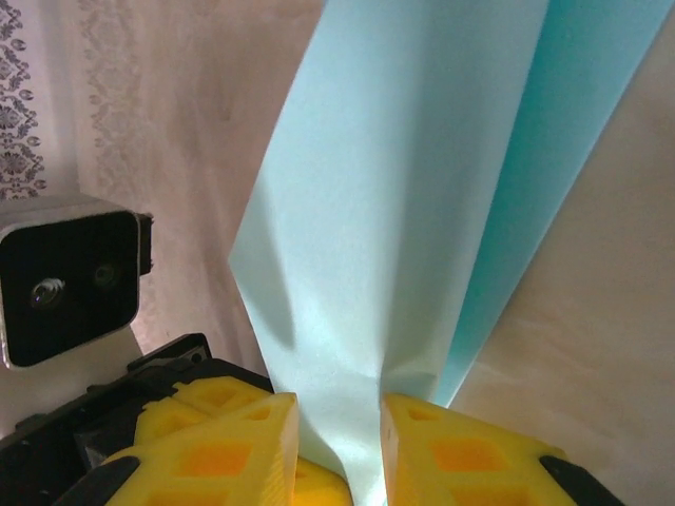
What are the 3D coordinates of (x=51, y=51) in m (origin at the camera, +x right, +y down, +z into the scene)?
(-0.377, -0.272, 0.540)

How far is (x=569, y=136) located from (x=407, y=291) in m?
0.042

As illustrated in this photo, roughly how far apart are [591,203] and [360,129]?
0.148 ft

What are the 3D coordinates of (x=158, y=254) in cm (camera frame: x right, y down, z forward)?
(-12.3, -0.2, 28.3)

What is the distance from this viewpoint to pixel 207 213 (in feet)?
0.654

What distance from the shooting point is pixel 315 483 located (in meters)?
0.112

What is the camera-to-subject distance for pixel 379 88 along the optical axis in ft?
0.270

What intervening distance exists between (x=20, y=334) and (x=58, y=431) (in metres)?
0.031

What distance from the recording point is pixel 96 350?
0.488 ft

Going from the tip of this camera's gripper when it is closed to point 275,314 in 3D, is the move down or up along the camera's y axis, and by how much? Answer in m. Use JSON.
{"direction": "up", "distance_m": 0.020}

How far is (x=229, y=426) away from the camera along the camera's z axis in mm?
74

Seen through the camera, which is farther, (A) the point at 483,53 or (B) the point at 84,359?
(B) the point at 84,359

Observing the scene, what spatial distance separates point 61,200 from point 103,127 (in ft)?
1.786

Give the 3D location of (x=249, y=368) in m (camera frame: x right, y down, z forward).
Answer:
(-0.040, 0.050, 0.186)

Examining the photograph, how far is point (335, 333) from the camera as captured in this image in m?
0.099

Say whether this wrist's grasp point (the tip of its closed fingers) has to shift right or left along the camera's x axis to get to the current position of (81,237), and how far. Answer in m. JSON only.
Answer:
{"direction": "left", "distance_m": 0.078}

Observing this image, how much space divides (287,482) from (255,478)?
2.3cm

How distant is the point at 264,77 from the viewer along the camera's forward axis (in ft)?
0.458

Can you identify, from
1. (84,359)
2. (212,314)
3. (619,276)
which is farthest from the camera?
(212,314)

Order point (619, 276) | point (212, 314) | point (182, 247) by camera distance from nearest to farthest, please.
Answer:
point (619, 276) < point (212, 314) < point (182, 247)

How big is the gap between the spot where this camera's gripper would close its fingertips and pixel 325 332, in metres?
0.019

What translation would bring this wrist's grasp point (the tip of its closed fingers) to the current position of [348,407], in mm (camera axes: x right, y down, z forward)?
(2, 2, 10)

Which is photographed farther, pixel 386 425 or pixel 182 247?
pixel 182 247

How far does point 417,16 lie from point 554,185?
3.9cm

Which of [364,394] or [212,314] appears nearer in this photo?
[364,394]

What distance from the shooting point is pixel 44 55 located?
1.763 ft

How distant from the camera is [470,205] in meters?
0.079
